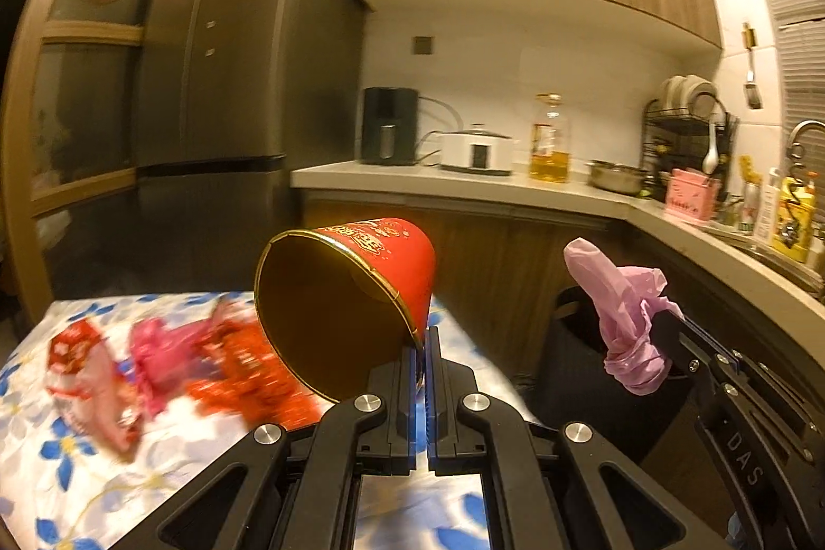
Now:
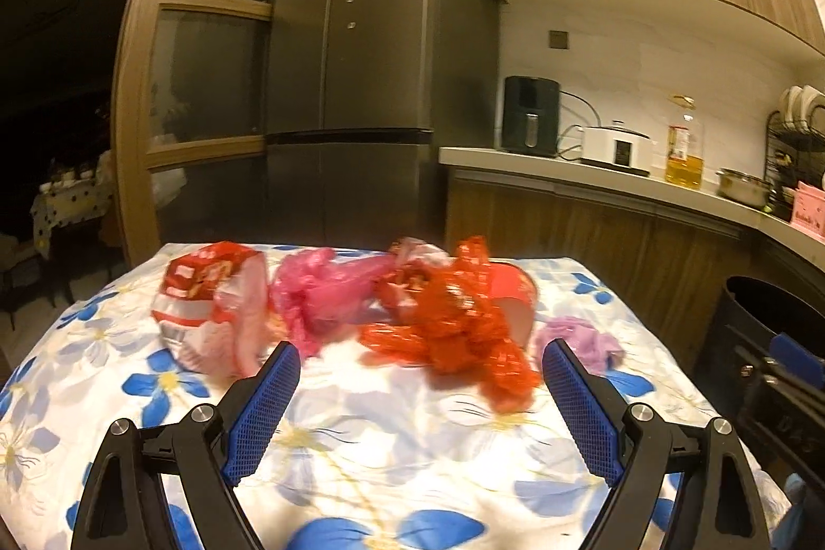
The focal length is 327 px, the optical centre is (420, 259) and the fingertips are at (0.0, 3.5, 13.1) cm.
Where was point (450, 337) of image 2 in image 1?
[245, 394]
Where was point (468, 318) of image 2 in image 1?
[253, 379]
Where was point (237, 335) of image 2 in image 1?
[96, 409]
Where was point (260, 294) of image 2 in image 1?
[108, 372]
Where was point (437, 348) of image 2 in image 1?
[240, 402]
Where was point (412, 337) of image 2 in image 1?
[226, 391]
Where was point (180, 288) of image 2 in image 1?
[61, 364]
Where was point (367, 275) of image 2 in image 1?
[187, 341]
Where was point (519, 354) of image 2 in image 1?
[308, 400]
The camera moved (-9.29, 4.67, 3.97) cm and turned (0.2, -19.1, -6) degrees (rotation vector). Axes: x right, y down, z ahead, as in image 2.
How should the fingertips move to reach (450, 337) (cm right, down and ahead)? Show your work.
Same point in image 1: (245, 394)
Lens distortion: too large to triangulate
Depth by eye ≈ 21.9 cm
Right of the camera = (x - centre x) × depth / focal length = (450 - 420) × 21.9 / 327 = 2.0 cm
Down from the camera = (y - centre y) × depth / focal length = (337 - 259) × 21.9 / 327 = 5.2 cm
From the fingertips = (right, down, depth) - fingertips = (2.0, 5.2, 21.9) - (0.0, 3.5, 13.1) = (2.0, 1.7, 8.8) cm
Between the fingers? no
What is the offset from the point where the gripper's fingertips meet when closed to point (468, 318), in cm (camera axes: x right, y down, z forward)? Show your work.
Same point in image 1: (253, 379)
Lens distortion: too large to triangulate
Depth by eye ≈ 21.6 cm
Right of the camera = (x - centre x) × depth / focal length = (468 - 420) × 21.6 / 327 = 3.2 cm
Down from the camera = (y - centre y) × depth / focal length = (318 - 259) × 21.6 / 327 = 3.9 cm
From the fingertips = (right, down, depth) - fingertips = (3.2, 3.9, 21.6) - (0.0, 3.5, 13.1) = (3.2, 0.4, 8.5) cm
Between the fingers? no
